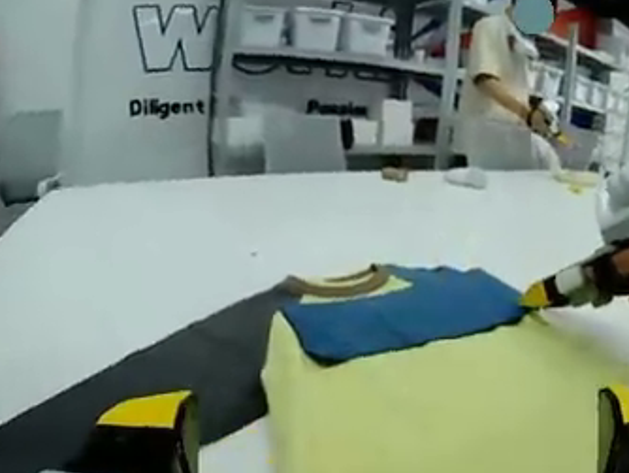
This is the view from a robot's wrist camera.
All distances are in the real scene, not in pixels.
The distance from the spot at (253,106) to the spot at (213,189) is 149.2 centimetres.
From where the picture was taken, the spot at (213,189) is about 97.5 centimetres away.
The spot at (253,106) lies at roughly 230.8 centimetres from the camera.
From the look of it, the spot at (539,441) is 23.0 centimetres from the camera.
The photo places the spot at (528,153) at a depth of 154.7 centimetres.
The distance between the lens and the spot at (582,277) is 32.3 centimetres.
Comparing how far the spot at (174,283) and the spot at (371,195) are from the camera, the farther is the spot at (371,195).
